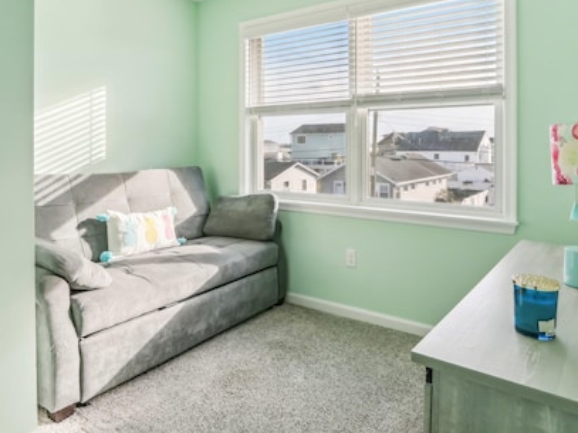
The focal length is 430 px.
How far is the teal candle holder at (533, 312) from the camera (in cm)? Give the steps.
Opposite edges: (536, 275), (536, 339)
Physical size ~ 16.6 cm
Apparent size = 339 - 275 = 64 px
Distance from the camera = focal length * physical size / apparent size = 430 * 16.6 / 64 = 111.5 cm
